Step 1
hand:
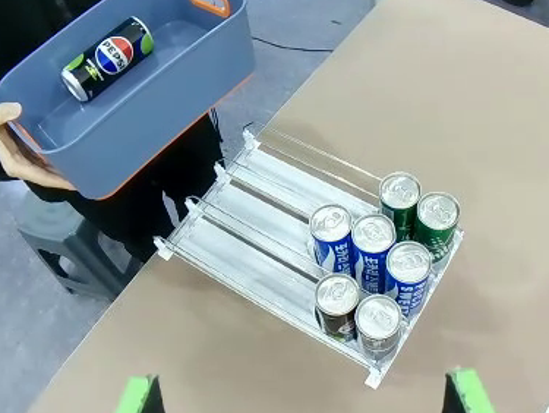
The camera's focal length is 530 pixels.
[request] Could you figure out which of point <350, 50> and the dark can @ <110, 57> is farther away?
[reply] point <350, 50>
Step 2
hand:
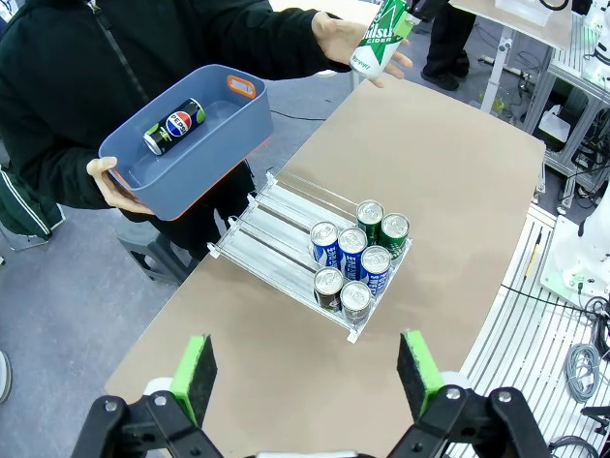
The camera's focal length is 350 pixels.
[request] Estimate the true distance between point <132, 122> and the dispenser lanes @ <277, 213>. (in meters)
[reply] 0.389
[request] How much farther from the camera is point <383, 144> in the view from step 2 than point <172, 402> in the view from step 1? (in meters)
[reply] 0.204
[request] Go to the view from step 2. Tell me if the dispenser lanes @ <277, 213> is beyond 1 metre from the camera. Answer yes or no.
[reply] no
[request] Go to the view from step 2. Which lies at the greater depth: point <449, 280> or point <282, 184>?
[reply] point <282, 184>
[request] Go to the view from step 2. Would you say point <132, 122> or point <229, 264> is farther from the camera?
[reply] point <229, 264>
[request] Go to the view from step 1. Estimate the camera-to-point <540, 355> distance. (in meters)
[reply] 0.620
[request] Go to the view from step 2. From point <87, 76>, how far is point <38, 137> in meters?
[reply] 0.158
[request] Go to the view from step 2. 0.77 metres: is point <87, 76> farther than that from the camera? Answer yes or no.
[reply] no
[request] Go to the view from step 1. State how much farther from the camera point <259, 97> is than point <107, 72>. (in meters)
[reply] 1.561
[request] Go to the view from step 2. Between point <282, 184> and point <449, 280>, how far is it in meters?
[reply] 0.455
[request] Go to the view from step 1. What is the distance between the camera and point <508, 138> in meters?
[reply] 0.795
